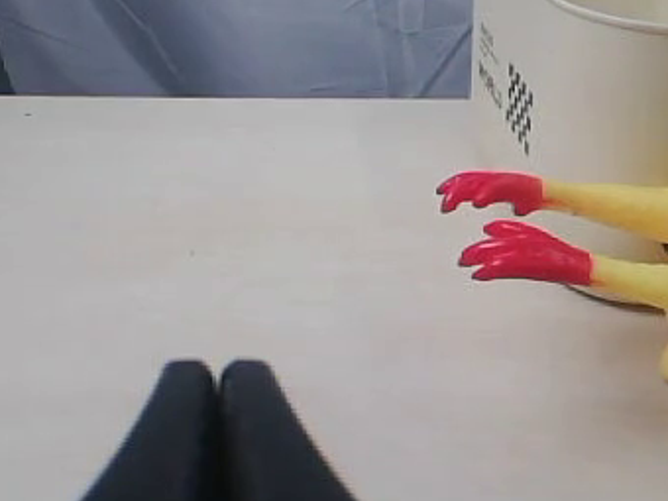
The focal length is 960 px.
**Question:** Is the red feet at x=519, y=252 too wide for the jaws at an opening of 5 cm? Reply YES or NO.
**Answer:** NO

**Question:** State which way the red feet must move sideways for it to be horizontally centred in the photo.
**Answer:** left

